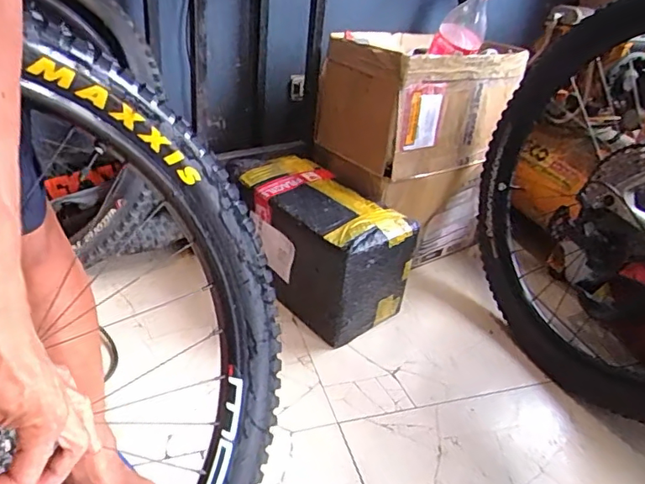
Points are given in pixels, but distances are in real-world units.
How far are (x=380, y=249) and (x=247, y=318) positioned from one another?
393mm

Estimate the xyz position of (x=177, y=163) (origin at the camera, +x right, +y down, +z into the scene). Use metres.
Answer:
(-0.142, -0.077, 0.511)

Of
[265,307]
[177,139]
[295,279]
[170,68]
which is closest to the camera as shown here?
[177,139]

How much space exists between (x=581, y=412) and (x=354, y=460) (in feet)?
1.43

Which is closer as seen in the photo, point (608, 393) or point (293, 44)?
point (608, 393)

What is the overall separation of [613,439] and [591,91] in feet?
2.27

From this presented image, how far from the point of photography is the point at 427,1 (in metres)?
1.31

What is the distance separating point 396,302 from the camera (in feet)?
3.49

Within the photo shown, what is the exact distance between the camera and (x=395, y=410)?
896mm

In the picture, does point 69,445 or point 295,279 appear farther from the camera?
point 295,279

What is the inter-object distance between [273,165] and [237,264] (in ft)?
1.88

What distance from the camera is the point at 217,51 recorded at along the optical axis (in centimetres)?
125.1

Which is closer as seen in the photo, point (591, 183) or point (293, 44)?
point (591, 183)

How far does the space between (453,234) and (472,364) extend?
0.34 meters

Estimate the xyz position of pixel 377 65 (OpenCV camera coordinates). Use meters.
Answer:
(0.107, -0.342, 1.012)

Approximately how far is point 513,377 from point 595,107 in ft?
2.00

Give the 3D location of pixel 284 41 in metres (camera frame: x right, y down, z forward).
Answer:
(-0.096, -0.502, 1.303)

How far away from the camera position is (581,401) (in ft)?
3.09

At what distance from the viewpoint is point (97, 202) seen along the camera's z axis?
1.02 m

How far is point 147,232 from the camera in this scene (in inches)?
43.85

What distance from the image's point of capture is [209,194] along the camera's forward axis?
540 millimetres

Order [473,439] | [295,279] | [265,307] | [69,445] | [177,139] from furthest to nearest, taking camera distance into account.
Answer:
[295,279] > [473,439] > [265,307] > [177,139] > [69,445]

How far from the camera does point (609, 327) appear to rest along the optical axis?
1.03m
